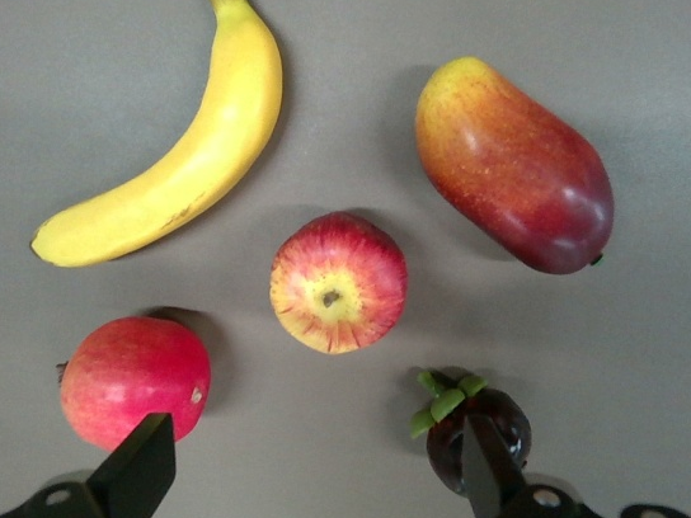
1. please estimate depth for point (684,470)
12.3 inches
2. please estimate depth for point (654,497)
12.5 inches
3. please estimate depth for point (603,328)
11.6 inches
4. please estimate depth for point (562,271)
9.6 inches
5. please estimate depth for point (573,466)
12.5 inches
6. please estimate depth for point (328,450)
13.0 inches
